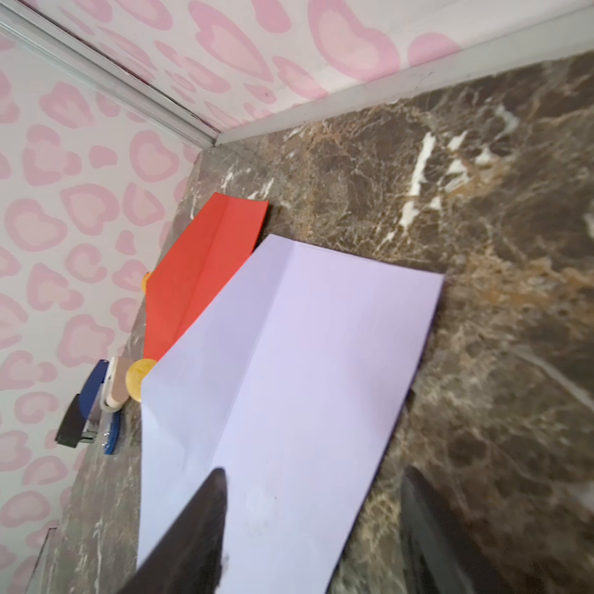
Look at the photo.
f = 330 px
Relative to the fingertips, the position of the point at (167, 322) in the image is higher.
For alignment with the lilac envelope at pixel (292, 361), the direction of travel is left.
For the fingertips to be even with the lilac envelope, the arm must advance 7 centimeters.
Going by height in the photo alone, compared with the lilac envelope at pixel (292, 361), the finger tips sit lower.
